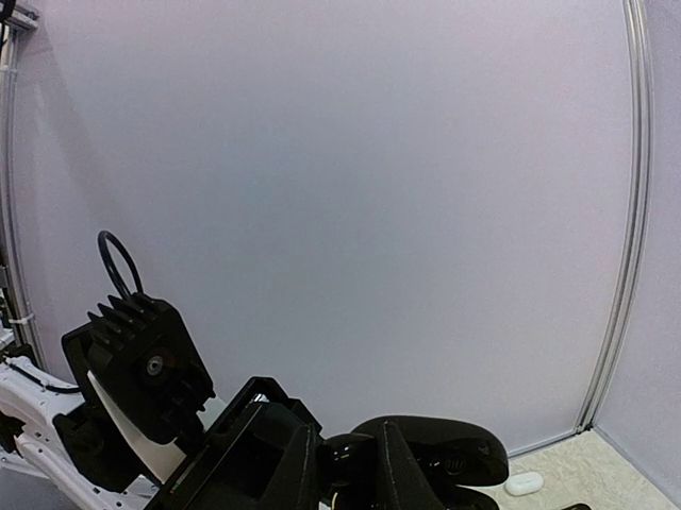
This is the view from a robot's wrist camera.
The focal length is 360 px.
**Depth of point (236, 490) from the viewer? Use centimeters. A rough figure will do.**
12 cm

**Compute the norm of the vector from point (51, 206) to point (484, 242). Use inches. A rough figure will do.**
24 in

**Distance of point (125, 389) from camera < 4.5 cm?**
no

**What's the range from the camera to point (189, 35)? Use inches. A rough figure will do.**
14 in

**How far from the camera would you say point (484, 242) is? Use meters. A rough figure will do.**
0.49 m

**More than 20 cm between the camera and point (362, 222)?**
yes

